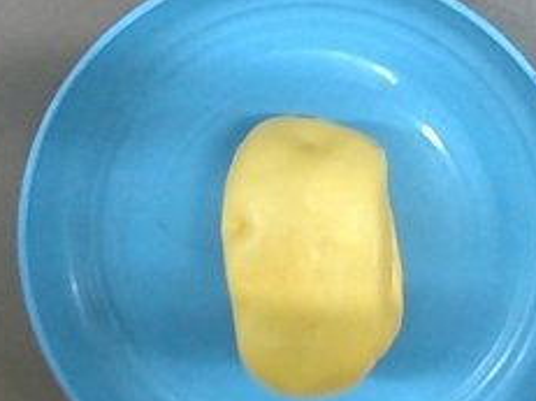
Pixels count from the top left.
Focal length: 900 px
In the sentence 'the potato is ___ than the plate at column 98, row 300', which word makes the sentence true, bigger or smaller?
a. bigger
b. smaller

b

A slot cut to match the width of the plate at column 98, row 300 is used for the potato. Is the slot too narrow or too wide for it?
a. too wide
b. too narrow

a

